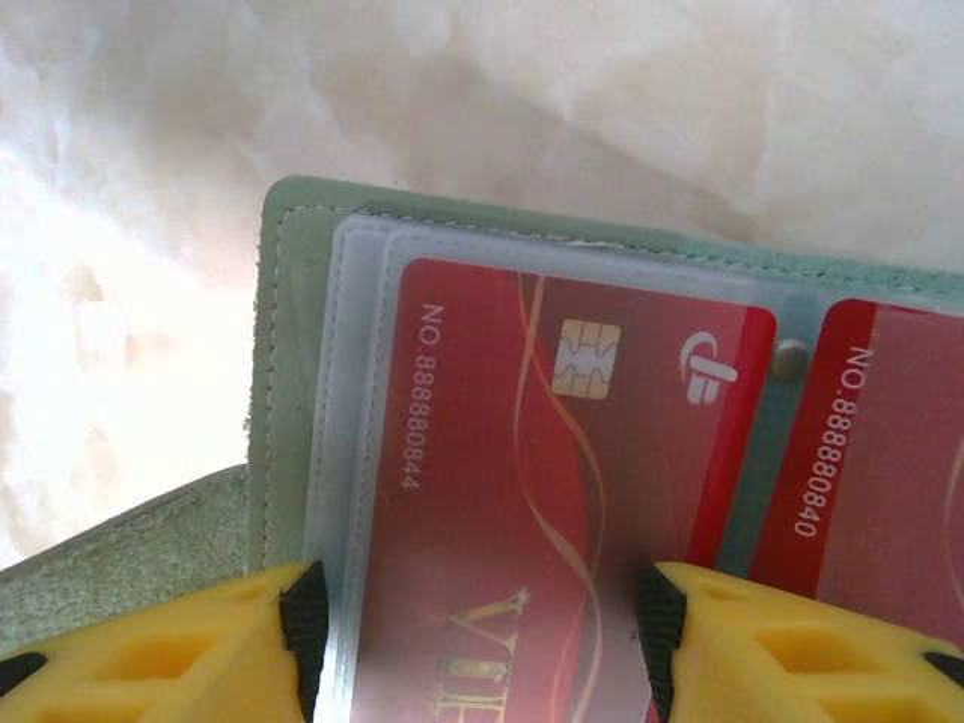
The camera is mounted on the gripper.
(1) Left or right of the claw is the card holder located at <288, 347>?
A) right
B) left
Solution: B
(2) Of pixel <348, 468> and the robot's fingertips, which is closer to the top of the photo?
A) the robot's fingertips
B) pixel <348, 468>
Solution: B
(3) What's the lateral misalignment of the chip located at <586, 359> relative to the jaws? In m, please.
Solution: right 0.014 m
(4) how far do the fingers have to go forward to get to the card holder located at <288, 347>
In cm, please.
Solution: 0.9 cm
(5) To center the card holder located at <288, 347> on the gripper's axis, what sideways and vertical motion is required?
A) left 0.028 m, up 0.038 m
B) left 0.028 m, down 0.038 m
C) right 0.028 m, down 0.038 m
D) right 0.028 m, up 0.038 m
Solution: A
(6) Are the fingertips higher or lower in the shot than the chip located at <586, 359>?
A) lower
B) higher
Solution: A
